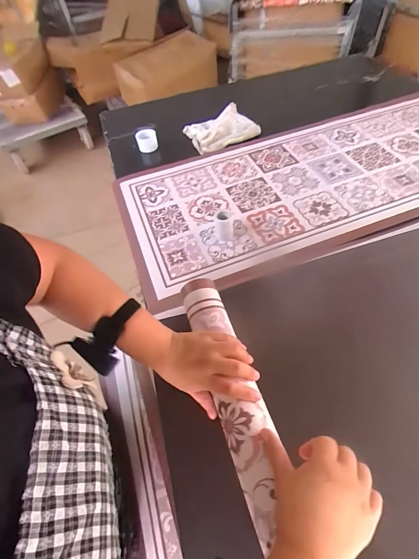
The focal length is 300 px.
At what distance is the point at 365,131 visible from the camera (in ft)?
3.000

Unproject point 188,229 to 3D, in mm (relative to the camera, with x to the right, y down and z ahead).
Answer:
(-51, -126, 740)

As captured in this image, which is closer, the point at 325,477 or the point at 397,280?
the point at 325,477

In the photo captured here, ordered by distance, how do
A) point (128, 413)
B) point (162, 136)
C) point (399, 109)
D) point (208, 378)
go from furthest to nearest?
1. point (162, 136)
2. point (399, 109)
3. point (128, 413)
4. point (208, 378)

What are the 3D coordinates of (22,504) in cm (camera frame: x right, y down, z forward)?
(-11.9, 14.3, 18.9)

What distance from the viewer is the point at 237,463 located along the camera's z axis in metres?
0.370

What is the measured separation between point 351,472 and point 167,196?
27.99 inches

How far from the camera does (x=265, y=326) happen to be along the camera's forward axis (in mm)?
628

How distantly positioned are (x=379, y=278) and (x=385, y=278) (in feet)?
0.037

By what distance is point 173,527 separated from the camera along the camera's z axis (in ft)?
1.277

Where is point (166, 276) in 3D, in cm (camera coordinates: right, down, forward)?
(-9.5, -0.7, 65.7)

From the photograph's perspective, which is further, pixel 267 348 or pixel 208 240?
pixel 208 240

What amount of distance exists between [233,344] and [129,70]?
259.6 cm

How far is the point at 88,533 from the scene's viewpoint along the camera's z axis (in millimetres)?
218

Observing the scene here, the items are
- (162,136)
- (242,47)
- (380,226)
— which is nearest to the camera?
(380,226)

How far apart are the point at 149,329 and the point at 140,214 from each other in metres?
0.440

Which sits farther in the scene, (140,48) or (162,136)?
(140,48)

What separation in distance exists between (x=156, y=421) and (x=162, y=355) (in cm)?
14.3

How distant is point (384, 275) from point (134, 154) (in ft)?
2.781

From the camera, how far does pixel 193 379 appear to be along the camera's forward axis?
416 millimetres

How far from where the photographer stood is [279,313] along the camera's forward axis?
0.614m

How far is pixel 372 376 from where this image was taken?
589mm

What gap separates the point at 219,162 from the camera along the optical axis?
90.1 centimetres
